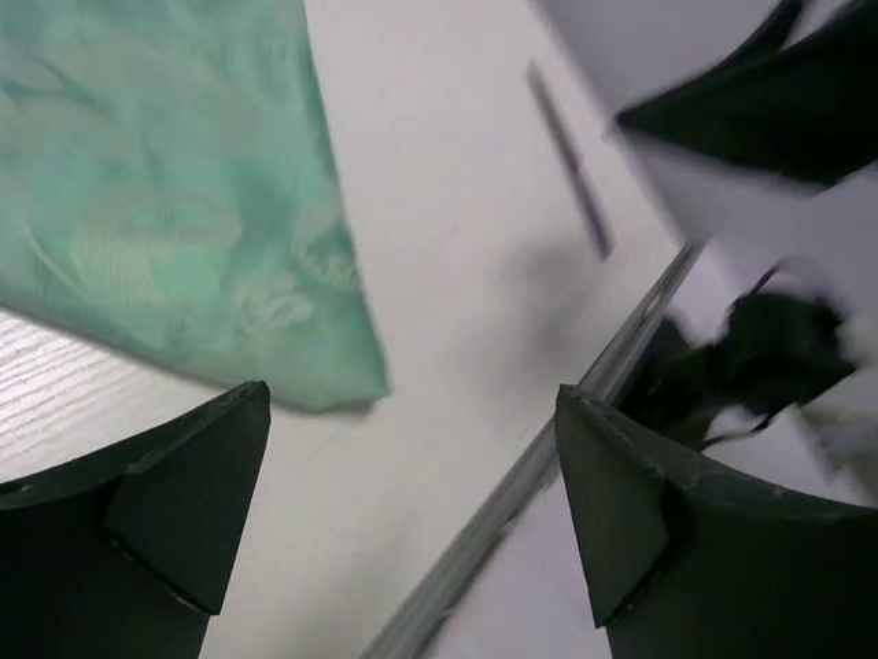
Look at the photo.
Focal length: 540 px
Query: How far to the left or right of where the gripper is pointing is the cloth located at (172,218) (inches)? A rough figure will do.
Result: Should be 5 inches to the left.
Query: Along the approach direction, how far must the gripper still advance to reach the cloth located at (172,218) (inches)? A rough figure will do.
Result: Roughly 5 inches.
